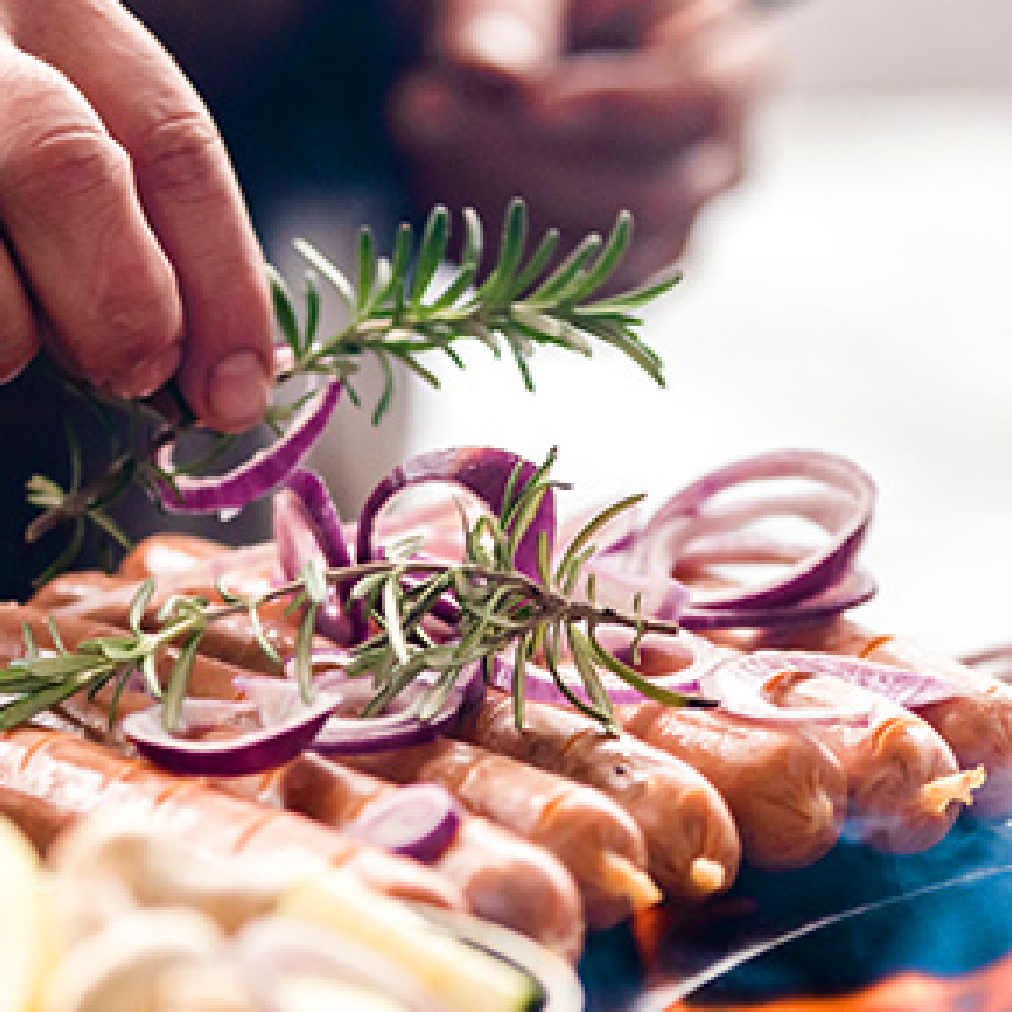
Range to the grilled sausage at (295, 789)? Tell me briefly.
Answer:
I'd estimate 61.0 cm.
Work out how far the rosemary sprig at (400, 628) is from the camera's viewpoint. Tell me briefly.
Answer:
Somewhere near 62.2 cm.
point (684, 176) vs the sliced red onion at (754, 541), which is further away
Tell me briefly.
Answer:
The more distant is point (684, 176).
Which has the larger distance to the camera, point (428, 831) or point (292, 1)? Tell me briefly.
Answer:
Point (292, 1) sits farther back.
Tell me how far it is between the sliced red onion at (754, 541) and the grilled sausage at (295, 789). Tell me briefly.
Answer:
I get 16.5 cm.
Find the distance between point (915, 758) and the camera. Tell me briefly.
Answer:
Estimated at 61.4 cm.
